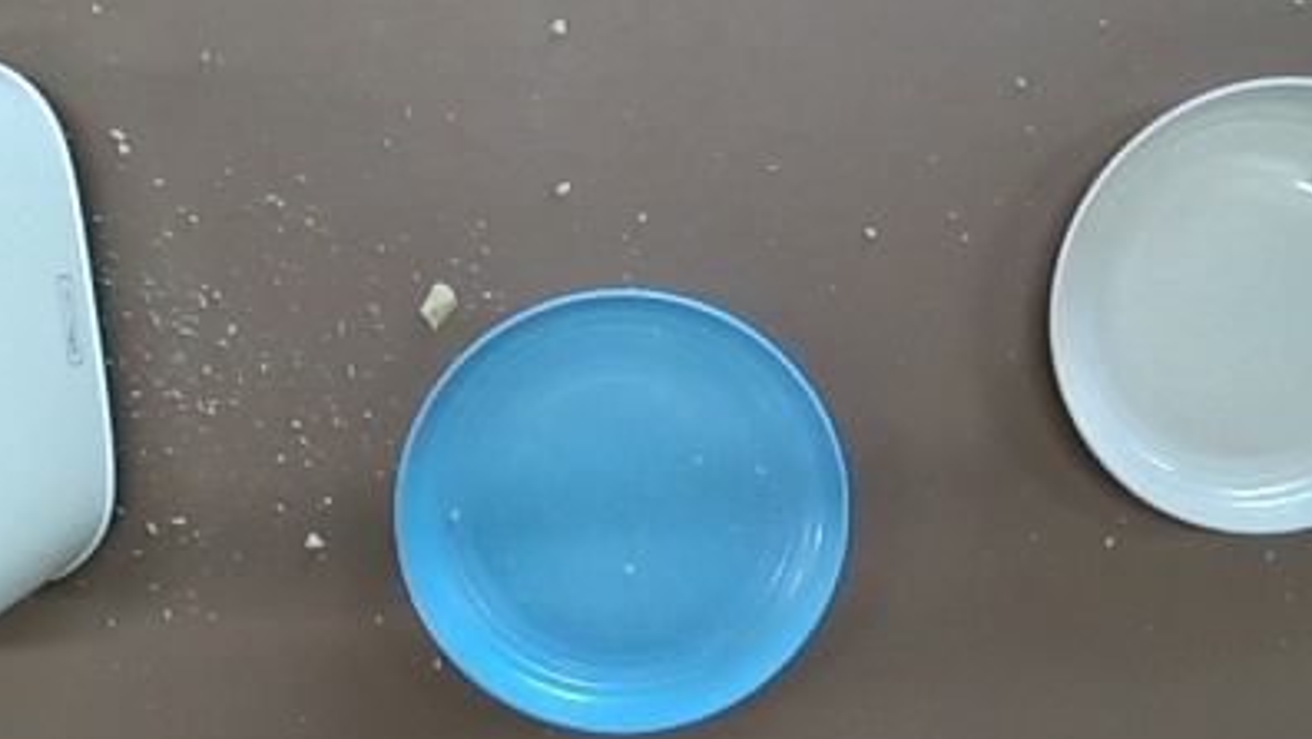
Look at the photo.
Is the blue plate seen at (x=624, y=511) to the left or right of the beige plate seen at (x=1277, y=309) in the image?
=> Left.
Quick check: is the blue plate seen at (x=624, y=511) more than 10 cm wide? Answer yes or no.
=> Yes.
On the screen, to get to the beige plate seen at (x=1277, y=309), which vertical direction does the blue plate seen at (x=624, y=511) need to take?
=> Up.
